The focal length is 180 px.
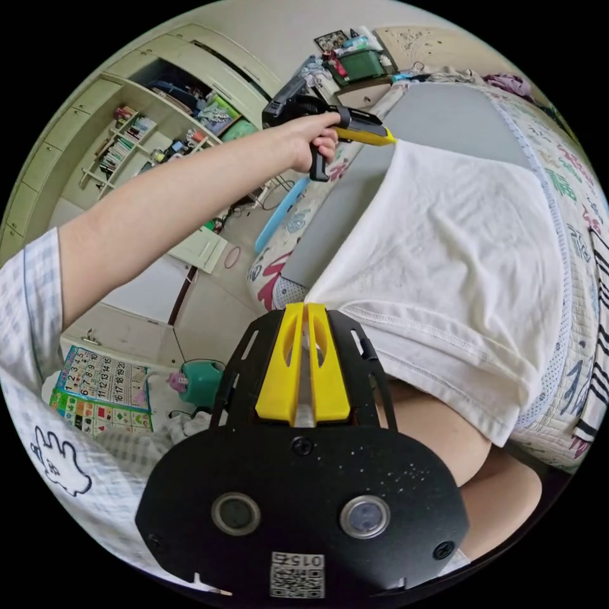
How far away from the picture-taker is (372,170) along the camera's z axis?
11.32 inches

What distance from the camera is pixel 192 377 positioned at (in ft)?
3.059

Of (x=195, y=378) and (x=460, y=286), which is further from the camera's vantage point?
(x=195, y=378)

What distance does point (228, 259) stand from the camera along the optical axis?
1625 mm

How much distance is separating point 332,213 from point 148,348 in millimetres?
2386

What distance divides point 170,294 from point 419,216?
262.3cm

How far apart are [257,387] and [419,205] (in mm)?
279

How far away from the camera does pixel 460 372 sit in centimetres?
13.0

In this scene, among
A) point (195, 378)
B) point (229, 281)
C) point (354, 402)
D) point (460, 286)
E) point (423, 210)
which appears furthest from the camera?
point (229, 281)

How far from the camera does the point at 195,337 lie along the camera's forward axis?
5.172 ft

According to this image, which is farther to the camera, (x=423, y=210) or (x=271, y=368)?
(x=423, y=210)

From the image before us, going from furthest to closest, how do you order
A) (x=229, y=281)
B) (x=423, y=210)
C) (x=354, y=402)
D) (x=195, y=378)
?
(x=229, y=281) > (x=195, y=378) > (x=423, y=210) > (x=354, y=402)

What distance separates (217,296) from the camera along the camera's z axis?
1536 mm

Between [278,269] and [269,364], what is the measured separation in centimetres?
27.9

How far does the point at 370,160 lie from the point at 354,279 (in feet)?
1.059

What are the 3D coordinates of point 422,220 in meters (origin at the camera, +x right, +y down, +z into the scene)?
(0.153, -0.115, 0.187)

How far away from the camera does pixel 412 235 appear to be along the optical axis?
19.2cm

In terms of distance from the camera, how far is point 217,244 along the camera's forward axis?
5.496 feet

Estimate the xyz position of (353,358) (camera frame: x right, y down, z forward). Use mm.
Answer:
(22, 23, 79)

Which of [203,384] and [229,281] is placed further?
[229,281]

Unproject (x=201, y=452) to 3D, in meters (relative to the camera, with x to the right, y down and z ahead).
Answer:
(-0.033, 0.045, 0.039)

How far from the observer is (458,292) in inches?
5.93

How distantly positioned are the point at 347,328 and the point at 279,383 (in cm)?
4.7
